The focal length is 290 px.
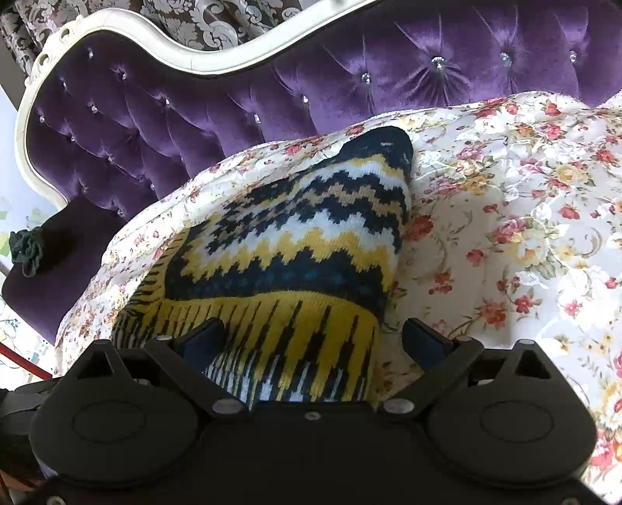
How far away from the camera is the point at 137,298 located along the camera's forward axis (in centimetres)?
19.9

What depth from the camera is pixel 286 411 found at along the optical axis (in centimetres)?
5.6

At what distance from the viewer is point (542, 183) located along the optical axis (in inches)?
6.23

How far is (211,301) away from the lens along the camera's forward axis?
160 mm

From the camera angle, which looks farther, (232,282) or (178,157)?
(178,157)

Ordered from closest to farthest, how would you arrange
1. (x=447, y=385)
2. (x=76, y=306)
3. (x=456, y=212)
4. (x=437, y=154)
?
(x=447, y=385)
(x=456, y=212)
(x=437, y=154)
(x=76, y=306)

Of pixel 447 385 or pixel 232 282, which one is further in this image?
pixel 232 282

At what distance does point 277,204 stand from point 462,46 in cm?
27.6

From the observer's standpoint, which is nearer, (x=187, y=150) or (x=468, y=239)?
(x=468, y=239)

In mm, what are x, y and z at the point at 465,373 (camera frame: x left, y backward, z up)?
(-41, -68, -32)

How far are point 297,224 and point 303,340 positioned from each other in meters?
0.07

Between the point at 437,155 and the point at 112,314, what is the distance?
0.43 meters

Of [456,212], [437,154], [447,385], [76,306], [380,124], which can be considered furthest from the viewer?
[76,306]

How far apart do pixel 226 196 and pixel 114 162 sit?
0.35 metres

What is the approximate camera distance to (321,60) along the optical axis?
314mm

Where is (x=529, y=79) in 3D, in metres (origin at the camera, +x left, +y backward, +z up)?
(-0.240, -0.214, 0.201)

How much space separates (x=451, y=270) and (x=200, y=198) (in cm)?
33.1

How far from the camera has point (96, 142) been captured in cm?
44.4

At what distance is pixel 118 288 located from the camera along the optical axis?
1.105 feet

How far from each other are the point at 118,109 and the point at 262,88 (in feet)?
1.02

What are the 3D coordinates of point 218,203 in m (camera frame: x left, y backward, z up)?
(0.123, -0.350, 0.068)

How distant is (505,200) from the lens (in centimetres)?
16.7

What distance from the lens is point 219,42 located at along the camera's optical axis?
36.5 centimetres
